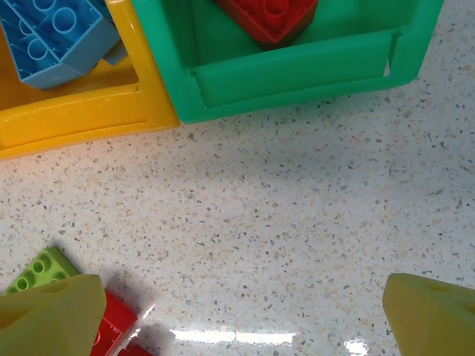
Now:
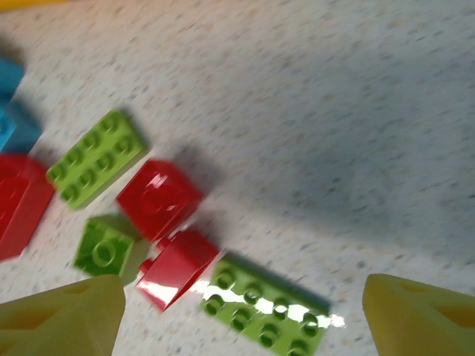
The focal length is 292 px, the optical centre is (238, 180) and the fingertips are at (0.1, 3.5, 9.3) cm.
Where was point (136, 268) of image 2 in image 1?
out of view
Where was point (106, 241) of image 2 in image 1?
out of view
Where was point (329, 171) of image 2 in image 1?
[238, 279]
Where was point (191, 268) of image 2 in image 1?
out of view
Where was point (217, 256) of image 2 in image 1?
out of view
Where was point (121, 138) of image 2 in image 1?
[56, 275]
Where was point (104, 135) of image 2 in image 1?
[39, 274]
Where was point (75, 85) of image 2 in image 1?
[5, 225]
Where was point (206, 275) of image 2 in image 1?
out of view
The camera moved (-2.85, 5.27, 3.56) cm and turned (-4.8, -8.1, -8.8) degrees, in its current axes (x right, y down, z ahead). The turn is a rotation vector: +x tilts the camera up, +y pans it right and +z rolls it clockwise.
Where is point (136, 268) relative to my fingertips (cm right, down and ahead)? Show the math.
Match in image 1: out of view, so can't triangulate
Estimated depth ≈ 16.9 cm
Right of the camera = (x − centre x) × depth ÷ focal length = (136 − 238) × 16.9 ÷ 292 = -5.9 cm
Down from the camera = (y − centre y) × depth ÷ focal length = (268 − 180) × 16.9 ÷ 292 = 5.1 cm
Offset = (right, down, depth) − fingertips = (-5.9, 5.1, 16.9) − (0.1, 3.5, 9.3) = (-6.0, 1.6, 7.6) cm
Is that point where the fingertips would close? no
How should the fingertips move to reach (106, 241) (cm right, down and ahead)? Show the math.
Match in image 1: out of view, so can't triangulate
Estimated depth ≈ 16.2 cm
Right of the camera = (x − centre x) × depth ÷ focal length = (106 − 238) × 16.2 ÷ 292 = -7.3 cm
Down from the camera = (y − centre y) × depth ÷ focal length = (241 − 180) × 16.2 ÷ 292 = 3.4 cm
Offset = (right, down, depth) − fingertips = (-7.3, 3.4, 16.2) − (0.1, 3.5, 9.3) = (-7.4, -0.1, 6.9) cm
Is that point where the fingertips would close? no
